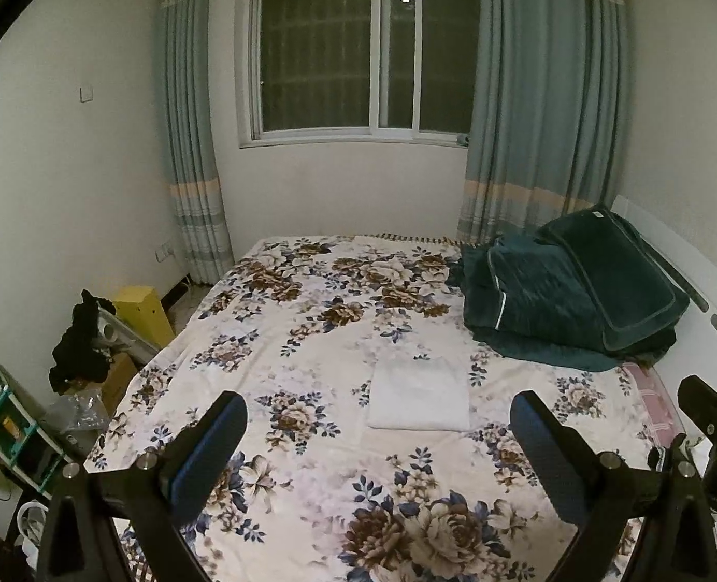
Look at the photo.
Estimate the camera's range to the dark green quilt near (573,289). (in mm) Somewhere near 884 mm.
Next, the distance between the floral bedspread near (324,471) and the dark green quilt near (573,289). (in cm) roughly 92.9 cm
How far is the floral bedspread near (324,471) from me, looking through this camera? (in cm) Estimated at 61.1 cm.
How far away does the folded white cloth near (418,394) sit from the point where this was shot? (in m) The camera is 0.796 m from the folded white cloth near (418,394).
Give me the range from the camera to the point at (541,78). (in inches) About 45.1 in.
